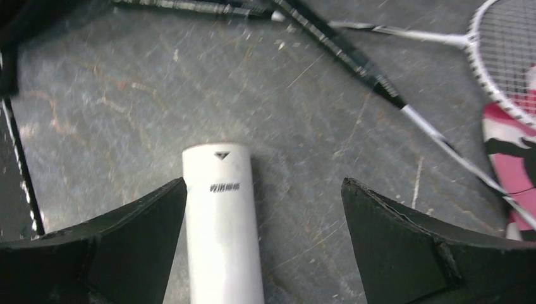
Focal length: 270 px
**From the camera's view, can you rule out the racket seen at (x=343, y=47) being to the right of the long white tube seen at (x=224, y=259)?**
no

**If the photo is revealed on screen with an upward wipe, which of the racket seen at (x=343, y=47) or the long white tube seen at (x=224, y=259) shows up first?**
the long white tube

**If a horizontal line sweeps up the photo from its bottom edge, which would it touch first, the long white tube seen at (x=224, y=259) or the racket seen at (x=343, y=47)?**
the long white tube

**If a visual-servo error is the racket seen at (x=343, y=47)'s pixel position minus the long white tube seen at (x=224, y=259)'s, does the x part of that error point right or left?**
right

